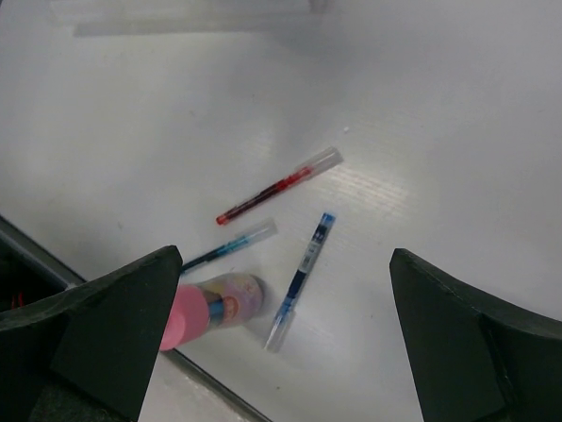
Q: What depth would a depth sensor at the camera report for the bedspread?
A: I can't tell, because I don't see any bedspread.
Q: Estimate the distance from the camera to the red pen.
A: 36 centimetres
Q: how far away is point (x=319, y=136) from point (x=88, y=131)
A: 32 centimetres
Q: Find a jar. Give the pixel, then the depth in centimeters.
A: (x=208, y=306), 28 centimetres
